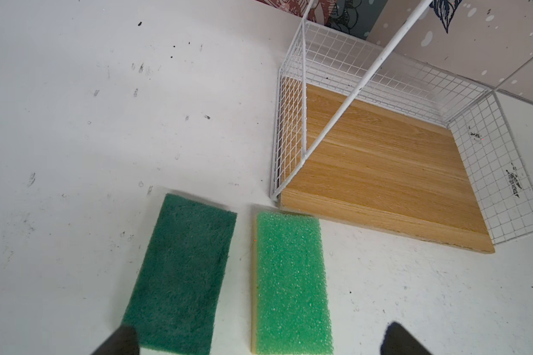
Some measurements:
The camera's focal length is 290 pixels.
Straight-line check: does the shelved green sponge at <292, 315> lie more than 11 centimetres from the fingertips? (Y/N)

Y

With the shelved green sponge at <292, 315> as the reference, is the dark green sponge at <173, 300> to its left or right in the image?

left

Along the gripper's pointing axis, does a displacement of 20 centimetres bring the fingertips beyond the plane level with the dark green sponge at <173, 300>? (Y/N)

Y

